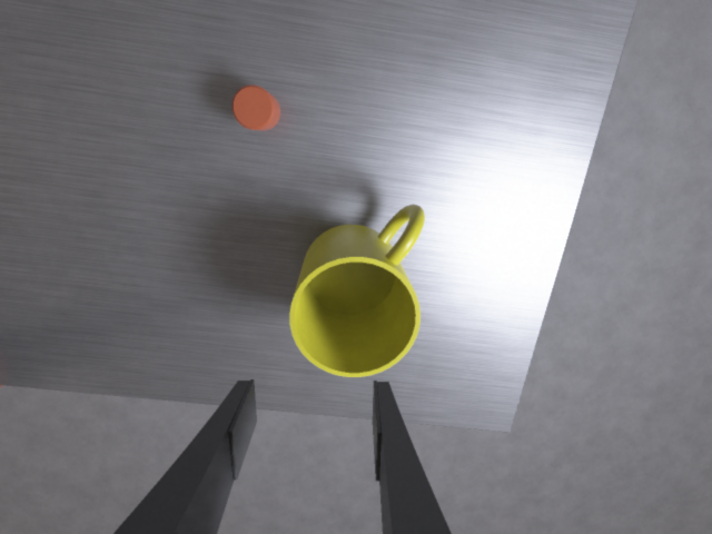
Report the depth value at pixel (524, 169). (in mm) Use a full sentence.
Pixel (524, 169) sits 321 mm from the camera.

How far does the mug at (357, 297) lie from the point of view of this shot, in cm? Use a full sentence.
The z-distance from the camera to the mug at (357, 297) is 34 cm.

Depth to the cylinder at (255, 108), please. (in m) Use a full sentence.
Relative to the camera, the cylinder at (255, 108) sits at a depth of 0.27 m.

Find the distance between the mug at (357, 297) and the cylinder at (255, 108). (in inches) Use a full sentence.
distance from the mug at (357, 297) to the cylinder at (255, 108) is roughly 6 in

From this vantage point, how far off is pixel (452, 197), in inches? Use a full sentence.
The range from the camera to pixel (452, 197) is 13 in.

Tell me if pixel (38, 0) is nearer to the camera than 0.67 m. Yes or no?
yes

